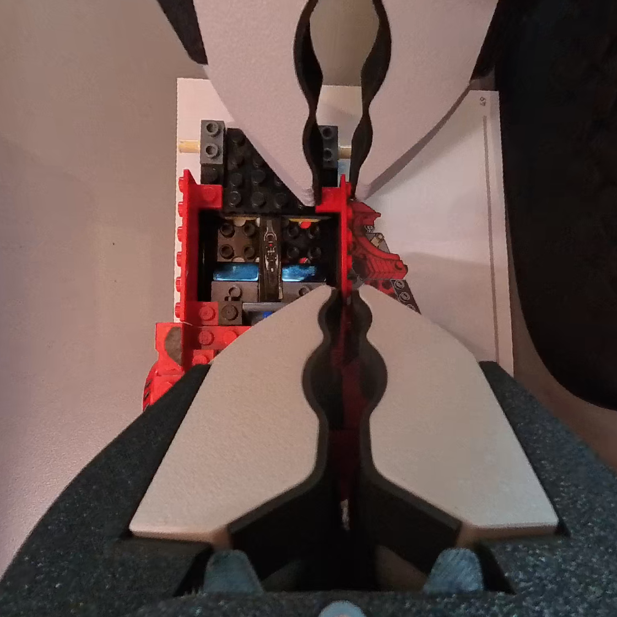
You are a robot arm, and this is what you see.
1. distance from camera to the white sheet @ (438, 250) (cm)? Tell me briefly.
The camera is separated from the white sheet @ (438, 250) by 17.1 cm.
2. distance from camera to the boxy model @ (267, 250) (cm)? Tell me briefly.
The camera is separated from the boxy model @ (267, 250) by 16.1 cm.
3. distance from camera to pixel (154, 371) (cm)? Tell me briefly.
The camera is separated from pixel (154, 371) by 14.1 cm.
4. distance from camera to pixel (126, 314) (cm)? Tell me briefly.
The camera is separated from pixel (126, 314) by 16.9 cm.
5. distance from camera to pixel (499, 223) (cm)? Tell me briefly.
The camera is separated from pixel (499, 223) by 17.2 cm.
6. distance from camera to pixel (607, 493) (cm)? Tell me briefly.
The camera is separated from pixel (607, 493) by 6.4 cm.
